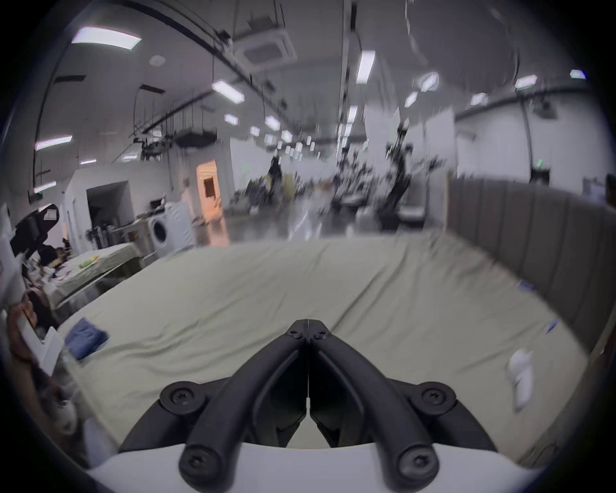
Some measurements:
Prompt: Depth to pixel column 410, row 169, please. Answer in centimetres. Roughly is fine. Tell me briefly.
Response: Pixel column 410, row 169 sits 207 centimetres from the camera.

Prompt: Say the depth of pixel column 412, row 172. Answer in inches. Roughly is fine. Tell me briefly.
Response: Pixel column 412, row 172 lies at roughly 80 inches from the camera.

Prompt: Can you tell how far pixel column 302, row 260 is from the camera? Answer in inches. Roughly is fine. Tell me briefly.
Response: The distance between the lens and pixel column 302, row 260 is 32 inches.

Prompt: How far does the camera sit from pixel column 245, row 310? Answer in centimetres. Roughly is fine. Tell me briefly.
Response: Measured from the camera, pixel column 245, row 310 is 50 centimetres away.

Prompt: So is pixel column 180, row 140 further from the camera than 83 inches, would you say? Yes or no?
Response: yes

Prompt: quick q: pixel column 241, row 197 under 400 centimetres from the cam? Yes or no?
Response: no

